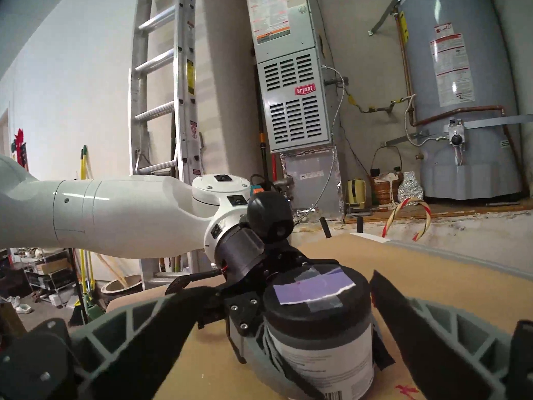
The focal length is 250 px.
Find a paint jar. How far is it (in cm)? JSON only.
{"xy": [324, 337], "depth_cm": 12.4}
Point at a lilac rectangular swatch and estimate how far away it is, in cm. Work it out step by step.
Pixel: (328, 284)
Endpoints: (277, 298), (349, 278)
Span in the image = sqrt((349 - 277)^2 + (298 - 278)^2) = 75 px
Real span ≈ 4.6 cm
Distance from the camera = focal length * real span / span in the image = 250 * 4.6 / 75 = 15.3 cm
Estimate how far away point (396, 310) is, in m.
0.088
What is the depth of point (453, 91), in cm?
120.9
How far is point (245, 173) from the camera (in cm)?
168.4
